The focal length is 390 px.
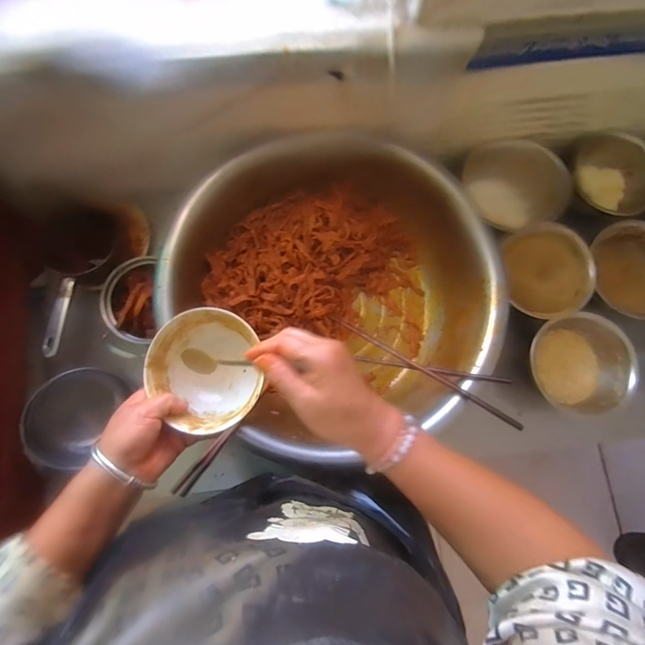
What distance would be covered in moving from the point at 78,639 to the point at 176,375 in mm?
258

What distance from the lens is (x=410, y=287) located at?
80.2cm

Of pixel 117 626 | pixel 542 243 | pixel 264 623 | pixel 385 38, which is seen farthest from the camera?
pixel 542 243

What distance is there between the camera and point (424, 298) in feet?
2.612

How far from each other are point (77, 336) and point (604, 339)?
1034 millimetres

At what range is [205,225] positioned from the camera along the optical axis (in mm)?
650

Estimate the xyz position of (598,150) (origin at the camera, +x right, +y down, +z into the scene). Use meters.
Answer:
(0.588, -0.366, 0.823)

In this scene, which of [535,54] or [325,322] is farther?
[325,322]

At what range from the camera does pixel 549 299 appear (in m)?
0.756

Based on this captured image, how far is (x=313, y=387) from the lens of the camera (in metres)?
0.308

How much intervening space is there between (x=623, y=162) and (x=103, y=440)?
1063 millimetres

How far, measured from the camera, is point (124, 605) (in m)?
0.227

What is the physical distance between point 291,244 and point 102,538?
525mm

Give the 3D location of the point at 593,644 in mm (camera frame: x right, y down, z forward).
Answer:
(160, 190, 228)

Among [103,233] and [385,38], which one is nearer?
[385,38]

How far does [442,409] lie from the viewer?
0.603m

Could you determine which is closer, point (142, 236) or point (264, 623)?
point (264, 623)

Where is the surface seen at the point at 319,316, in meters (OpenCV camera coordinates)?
(-0.005, -0.012, 0.740)

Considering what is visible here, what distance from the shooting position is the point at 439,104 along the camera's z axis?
2.099ft

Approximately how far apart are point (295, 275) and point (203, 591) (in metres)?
0.571

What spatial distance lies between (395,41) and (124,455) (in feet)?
1.980

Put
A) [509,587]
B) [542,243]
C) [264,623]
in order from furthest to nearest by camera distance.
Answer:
[542,243]
[509,587]
[264,623]

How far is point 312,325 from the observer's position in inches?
29.35
